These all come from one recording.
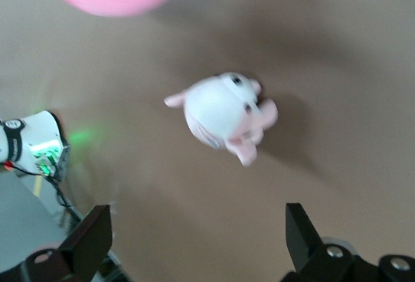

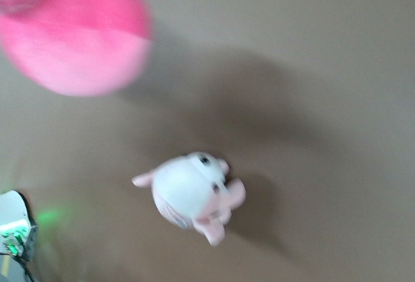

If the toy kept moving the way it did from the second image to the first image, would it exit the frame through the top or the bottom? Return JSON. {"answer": "the top"}
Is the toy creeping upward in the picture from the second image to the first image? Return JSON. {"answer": "yes"}
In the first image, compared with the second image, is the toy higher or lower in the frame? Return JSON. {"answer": "higher"}
